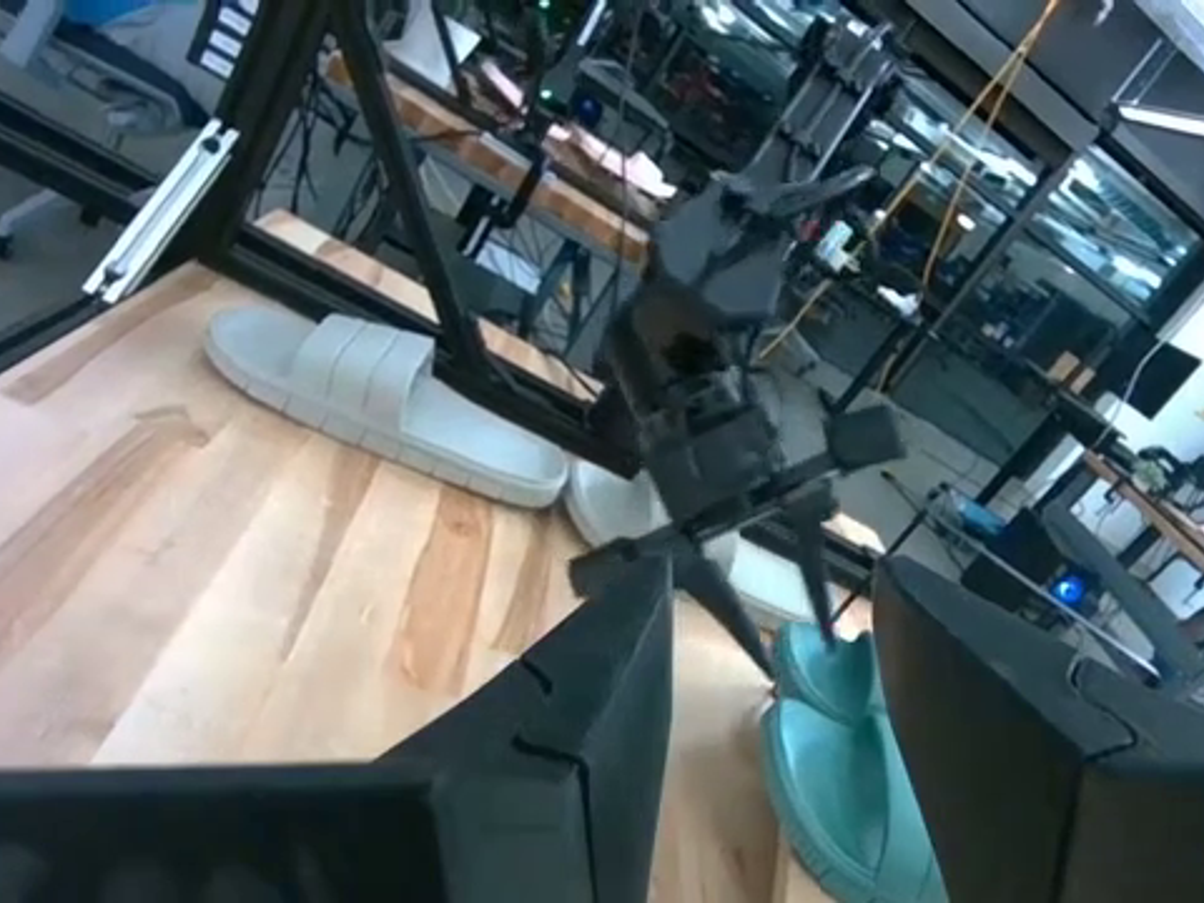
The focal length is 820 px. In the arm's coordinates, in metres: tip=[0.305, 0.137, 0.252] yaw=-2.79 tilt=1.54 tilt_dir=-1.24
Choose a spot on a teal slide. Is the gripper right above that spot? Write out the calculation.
Teal slide: at (846, 803)
Where the gripper would land: below the image
Gap right in the image ≈ 0.193 m
Gap up in the image ≈ 0.221 m
Image right, in the arm's axes = (cos(yaw), sin(yaw)) = (cos(-2.79), sin(-2.79)) = (-0.939, -0.344)
Image up, in the arm's axes = (-sin(yaw), cos(yaw)) = (0.344, -0.939)
Move = gap right * image right + gap up * image up = 0.193 * (-0.939, -0.344) + 0.221 * (0.344, -0.939) = (-0.105, -0.274) m
Goal = tip + move = (0.305, 0.137) + (-0.105, -0.274) = (0.200, -0.137) m
Length of the move = sqrt((-0.105)^2 + (-0.274)^2) = 0.293 m
Lined up (within 0.02 m)? 0.293 >= 0.02, so no
